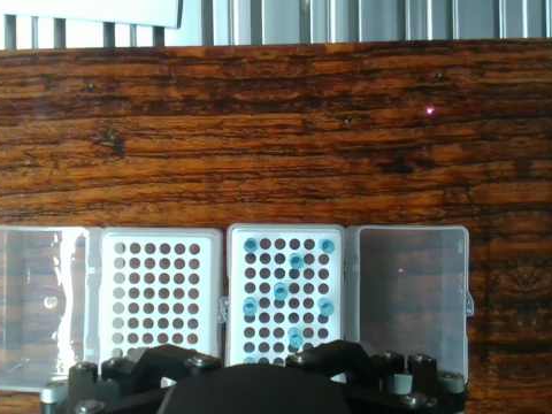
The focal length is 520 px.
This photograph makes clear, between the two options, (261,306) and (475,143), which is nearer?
(261,306)

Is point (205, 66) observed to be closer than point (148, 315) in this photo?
No

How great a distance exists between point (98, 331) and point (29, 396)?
96 millimetres

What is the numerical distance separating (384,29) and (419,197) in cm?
14.0

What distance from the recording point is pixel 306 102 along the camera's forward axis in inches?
16.66

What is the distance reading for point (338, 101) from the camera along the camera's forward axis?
42.4cm

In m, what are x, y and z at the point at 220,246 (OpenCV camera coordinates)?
(-0.041, 0.029, 0.382)

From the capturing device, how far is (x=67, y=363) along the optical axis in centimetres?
41.5

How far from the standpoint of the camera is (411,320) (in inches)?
16.81

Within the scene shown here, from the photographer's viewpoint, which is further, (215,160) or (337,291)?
(215,160)

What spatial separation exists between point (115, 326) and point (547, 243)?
0.346m

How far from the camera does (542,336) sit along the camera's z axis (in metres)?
0.432

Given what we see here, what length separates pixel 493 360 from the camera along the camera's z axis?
43.0cm

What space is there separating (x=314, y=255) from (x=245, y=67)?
6.53 inches

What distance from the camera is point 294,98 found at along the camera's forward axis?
423 millimetres

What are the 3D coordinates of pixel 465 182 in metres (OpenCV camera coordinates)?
(0.154, -0.020, 0.429)

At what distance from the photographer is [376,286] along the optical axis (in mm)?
425

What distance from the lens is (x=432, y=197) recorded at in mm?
428

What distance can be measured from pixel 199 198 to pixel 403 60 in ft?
0.658

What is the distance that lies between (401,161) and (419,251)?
2.93 inches

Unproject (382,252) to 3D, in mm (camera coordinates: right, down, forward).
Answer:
(86, 37, 425)
